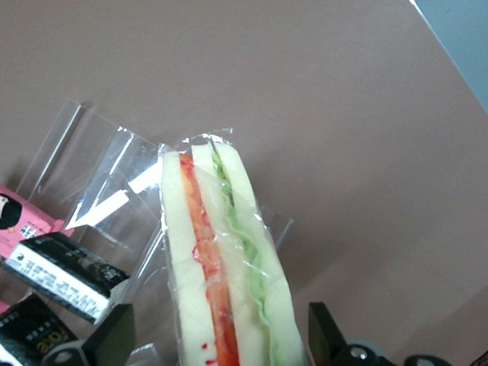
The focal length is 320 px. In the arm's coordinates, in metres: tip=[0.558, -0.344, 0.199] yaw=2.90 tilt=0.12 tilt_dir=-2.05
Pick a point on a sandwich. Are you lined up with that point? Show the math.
Sandwich: at (241, 347)
Where the gripper would land: (223, 308)
Error right in the image ≈ 0.008 m
Error up in the image ≈ -0.005 m
Image right, in the arm's axes = (cos(yaw), sin(yaw)) = (cos(2.90), sin(2.90)) = (-0.971, 0.239)
Image up, in the arm's axes = (-sin(yaw), cos(yaw)) = (-0.239, -0.971)
Move = error right · image right + error up · image up = 0.008 · (-0.971, 0.239) + (-0.005) · (-0.239, -0.971) = (-0.007, 0.007) m
New position = tip + move = (0.558, -0.344) + (-0.007, 0.007) = (0.551, -0.337) m
Length of the move = √((-0.007)² + 0.007²) = 0.010 m
Lined up (within 0.02 m)? 0.010 < 0.02, so yes
